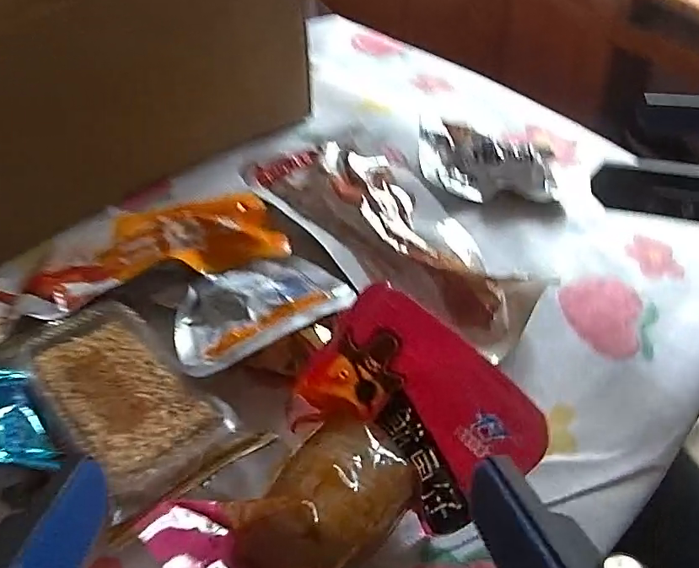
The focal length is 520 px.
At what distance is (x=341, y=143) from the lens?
1.037ft

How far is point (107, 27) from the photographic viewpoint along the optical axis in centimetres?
20.9

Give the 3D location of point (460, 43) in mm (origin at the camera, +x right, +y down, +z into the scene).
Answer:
(351, -728, 1432)

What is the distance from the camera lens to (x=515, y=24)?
1245mm

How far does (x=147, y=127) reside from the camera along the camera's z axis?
26.0cm

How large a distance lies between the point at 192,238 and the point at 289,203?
5.1cm

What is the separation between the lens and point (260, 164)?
300mm

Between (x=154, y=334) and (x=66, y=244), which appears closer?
(x=154, y=334)

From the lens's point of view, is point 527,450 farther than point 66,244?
No

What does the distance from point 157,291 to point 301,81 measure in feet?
0.587

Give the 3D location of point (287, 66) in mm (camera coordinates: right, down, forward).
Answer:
(-35, -133, 296)

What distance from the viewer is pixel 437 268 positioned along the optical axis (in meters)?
0.198

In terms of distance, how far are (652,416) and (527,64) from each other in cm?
135.0

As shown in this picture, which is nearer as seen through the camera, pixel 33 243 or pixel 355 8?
pixel 33 243

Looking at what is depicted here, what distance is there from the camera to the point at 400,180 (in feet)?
0.855

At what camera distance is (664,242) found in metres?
0.248

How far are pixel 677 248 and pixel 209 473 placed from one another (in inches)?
10.18

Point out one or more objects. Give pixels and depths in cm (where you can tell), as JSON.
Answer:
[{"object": "open cardboard box", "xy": [61, 123], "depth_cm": 22.3}, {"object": "red packet", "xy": [432, 402], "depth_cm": 13.9}, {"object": "cracker bar", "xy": [128, 402], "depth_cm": 15.9}, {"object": "clear pink-ended packet", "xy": [322, 503]}]
